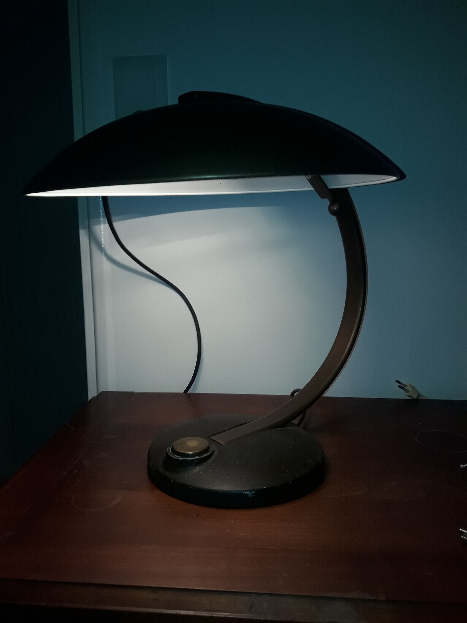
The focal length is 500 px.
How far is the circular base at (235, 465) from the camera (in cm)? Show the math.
Edges: (147, 460), (324, 460)
Actual size ~ 20.8 cm
Size in pixels = 324 - 147 = 177 px
Distance = focal length * actual size / size in pixels = 500 * 20.8 / 177 = 58.8 cm
